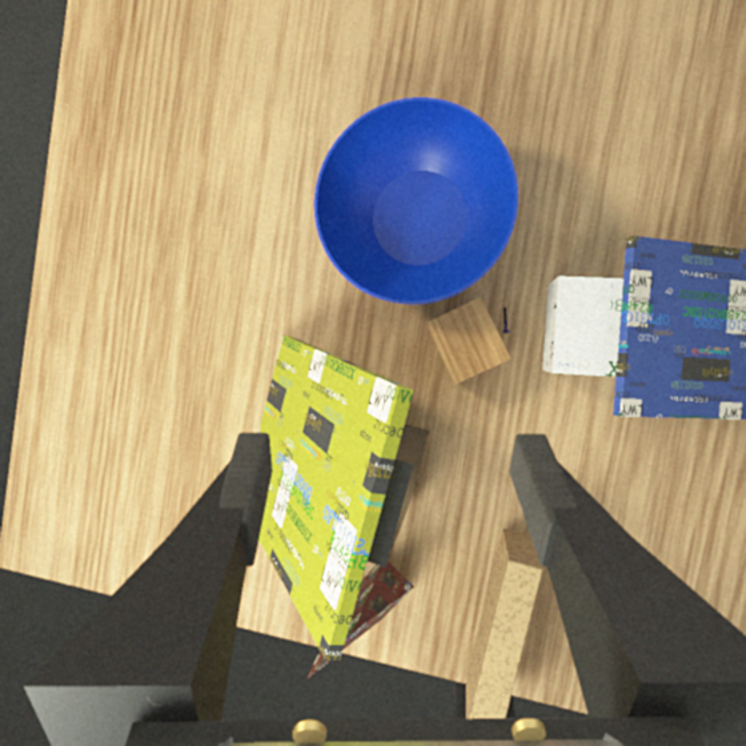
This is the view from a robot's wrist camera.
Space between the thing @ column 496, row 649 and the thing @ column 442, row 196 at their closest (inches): 8
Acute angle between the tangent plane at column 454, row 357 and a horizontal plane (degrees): 0
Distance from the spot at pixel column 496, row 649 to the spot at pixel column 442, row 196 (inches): 14
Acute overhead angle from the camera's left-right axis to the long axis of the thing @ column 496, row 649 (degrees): 77
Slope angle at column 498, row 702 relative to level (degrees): 0
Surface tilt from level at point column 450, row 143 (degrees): 50
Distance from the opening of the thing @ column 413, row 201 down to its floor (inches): 2
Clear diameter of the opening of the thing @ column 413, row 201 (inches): 6
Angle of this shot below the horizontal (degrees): 81
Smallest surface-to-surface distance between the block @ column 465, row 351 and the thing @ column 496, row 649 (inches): 5
